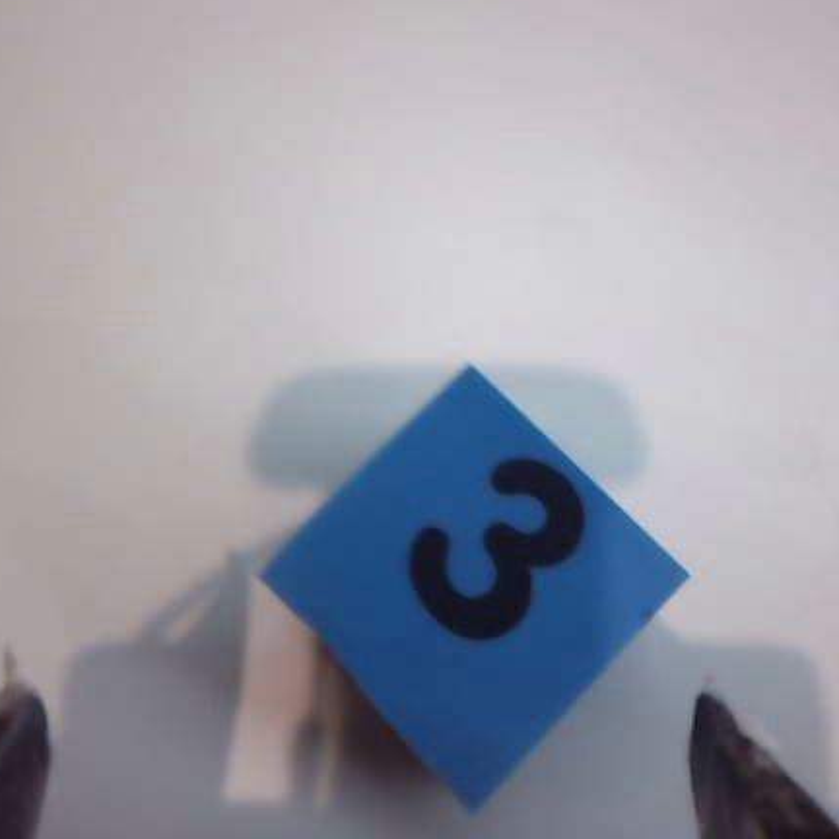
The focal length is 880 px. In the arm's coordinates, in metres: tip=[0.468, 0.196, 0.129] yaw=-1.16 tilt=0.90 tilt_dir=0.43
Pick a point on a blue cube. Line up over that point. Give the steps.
Blue cube: at (478, 581)
Spot straight below the gripper: (397, 708)
Error right in the picture ≈ 0.012 m
Error up in the picture ≈ 0.019 m
Picture right, in the arm's axes = (cos(yaw), sin(yaw)) = (cos(-1.16), sin(-1.16)) = (0.399, -0.917)
Picture up, in the arm's axes = (-sin(yaw), cos(yaw)) = (0.917, 0.399)
Move = error right × picture right + error up × picture up = 0.012 × (0.399, -0.917) + 0.019 × (0.917, 0.399) = (0.022, -0.003) m
Goal = tip + move = (0.468, 0.196) + (0.022, -0.003) = (0.490, 0.193) m
Length of the move = √(0.022² + (-0.003)²) = 0.022 m
Lined up already (within 0.02 m)? 0.022 ≥ 0.02, so no
